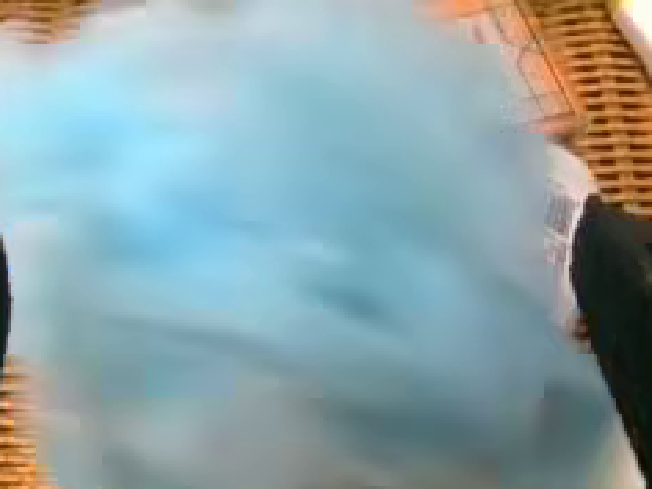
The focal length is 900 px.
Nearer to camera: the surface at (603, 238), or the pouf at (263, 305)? The surface at (603, 238).
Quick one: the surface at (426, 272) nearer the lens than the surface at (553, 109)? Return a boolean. True
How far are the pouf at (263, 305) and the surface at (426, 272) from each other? 33 mm.
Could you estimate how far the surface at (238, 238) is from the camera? 172 mm.
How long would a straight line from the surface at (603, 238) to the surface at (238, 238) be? 76 mm.
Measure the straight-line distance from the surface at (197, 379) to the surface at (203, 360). 5 mm.
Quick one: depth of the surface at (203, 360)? 174 mm.
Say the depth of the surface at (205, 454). 182 mm.
